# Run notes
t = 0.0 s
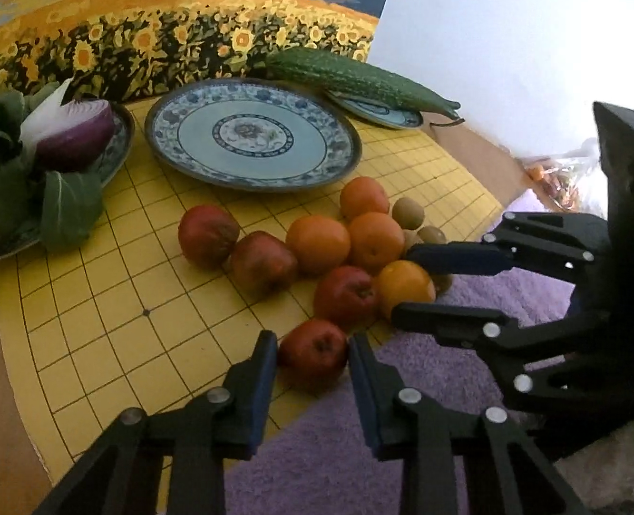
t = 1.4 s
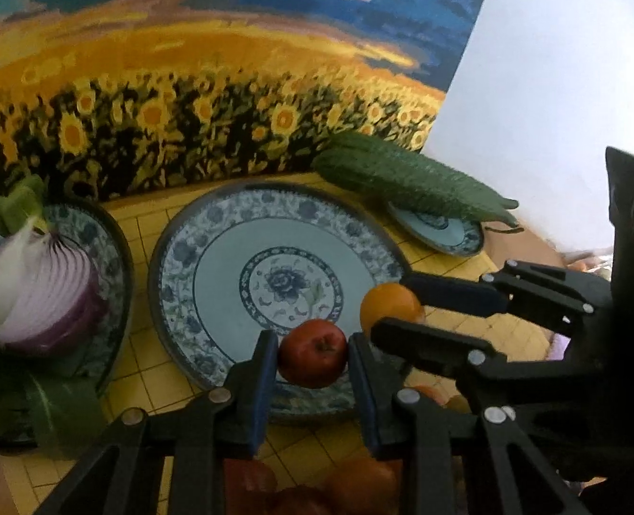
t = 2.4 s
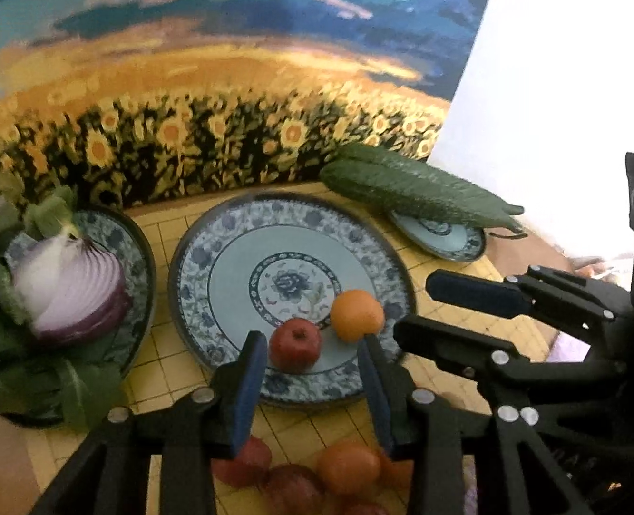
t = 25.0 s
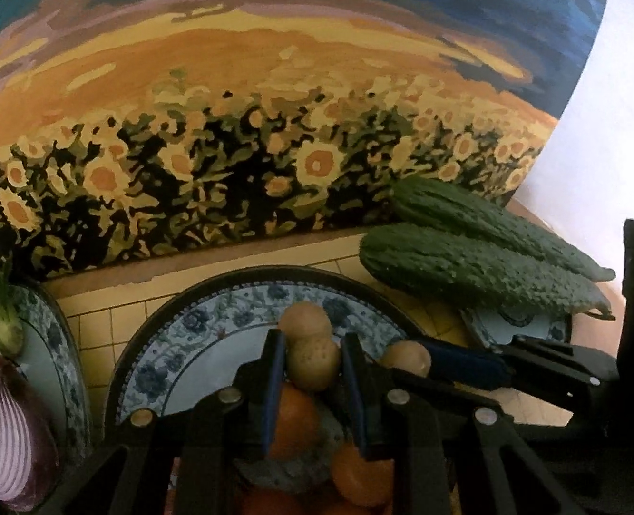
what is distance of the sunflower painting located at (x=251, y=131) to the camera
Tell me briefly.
Around 0.123 m.
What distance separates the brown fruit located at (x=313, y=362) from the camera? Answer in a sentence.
It's 0.108 m away.
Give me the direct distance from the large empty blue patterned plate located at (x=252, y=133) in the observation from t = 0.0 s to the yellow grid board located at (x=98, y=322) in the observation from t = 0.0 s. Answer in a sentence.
It comes to 0.183 m.
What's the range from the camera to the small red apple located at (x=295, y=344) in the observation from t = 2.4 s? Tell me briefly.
0.153 m.
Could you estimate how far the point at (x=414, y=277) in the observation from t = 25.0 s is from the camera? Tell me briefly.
0.134 m from the camera.
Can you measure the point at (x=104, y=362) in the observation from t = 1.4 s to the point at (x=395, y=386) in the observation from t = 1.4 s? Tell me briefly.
Somewhere around 0.131 m.
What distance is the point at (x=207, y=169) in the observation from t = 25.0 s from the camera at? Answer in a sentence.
I'd say 0.130 m.
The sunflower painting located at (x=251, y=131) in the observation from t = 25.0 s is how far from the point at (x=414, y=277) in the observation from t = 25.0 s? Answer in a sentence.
My estimate is 0.103 m.
